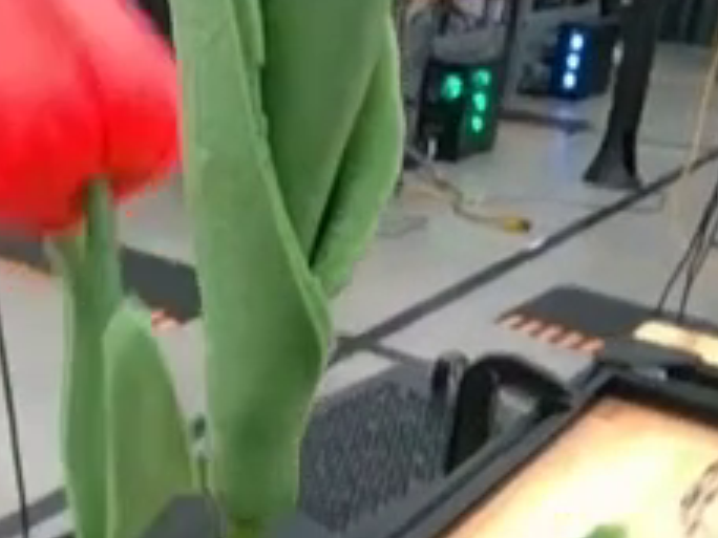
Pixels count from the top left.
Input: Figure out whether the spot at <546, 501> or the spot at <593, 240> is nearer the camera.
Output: Comparing the spot at <593, 240> with the spot at <546, 501>, the nearer to the camera is the spot at <546, 501>.
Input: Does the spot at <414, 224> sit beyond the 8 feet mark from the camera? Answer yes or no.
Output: Yes.
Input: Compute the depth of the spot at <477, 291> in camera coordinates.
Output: The distance between the lens and the spot at <477, 291> is 11.8 feet.
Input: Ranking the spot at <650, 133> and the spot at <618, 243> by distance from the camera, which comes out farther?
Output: Of the spot at <650, 133> and the spot at <618, 243>, the one sitting further away is the spot at <650, 133>.
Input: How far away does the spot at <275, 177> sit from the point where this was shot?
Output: By my estimate, the spot at <275, 177> is 0.3 feet from the camera.
